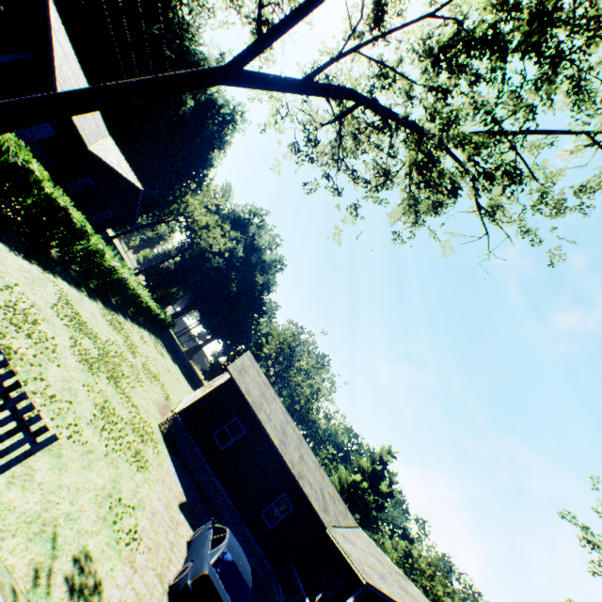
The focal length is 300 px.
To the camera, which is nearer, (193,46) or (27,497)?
(27,497)

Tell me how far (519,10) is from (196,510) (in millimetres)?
21734

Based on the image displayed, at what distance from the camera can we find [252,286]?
6938 centimetres

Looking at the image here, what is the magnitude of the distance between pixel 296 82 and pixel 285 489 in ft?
62.9

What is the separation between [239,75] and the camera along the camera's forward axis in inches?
352

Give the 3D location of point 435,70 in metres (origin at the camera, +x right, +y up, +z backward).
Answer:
(5.02, 8.65, -11.27)

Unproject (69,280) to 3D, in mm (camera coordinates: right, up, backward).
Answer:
(-12361, 1078, -16047)

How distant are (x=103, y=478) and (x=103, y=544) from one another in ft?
6.18

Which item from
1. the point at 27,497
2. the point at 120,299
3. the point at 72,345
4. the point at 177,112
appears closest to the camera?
the point at 27,497

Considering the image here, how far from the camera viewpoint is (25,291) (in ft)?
33.4

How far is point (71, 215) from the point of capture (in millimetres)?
14016

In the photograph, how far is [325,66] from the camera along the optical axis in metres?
9.11

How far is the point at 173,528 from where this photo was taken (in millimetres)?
10258

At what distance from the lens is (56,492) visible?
6.04m

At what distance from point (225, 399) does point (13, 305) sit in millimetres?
10744

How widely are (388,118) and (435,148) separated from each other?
86.8 inches

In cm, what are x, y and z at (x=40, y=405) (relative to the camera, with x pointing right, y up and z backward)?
(-623, -251, -721)

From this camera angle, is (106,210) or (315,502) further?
(106,210)

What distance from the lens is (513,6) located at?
28.1 ft

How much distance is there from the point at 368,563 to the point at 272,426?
310 inches

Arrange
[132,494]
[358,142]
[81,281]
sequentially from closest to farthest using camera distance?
[132,494] → [358,142] → [81,281]

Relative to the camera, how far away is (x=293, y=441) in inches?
778

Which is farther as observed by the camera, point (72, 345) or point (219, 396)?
point (219, 396)
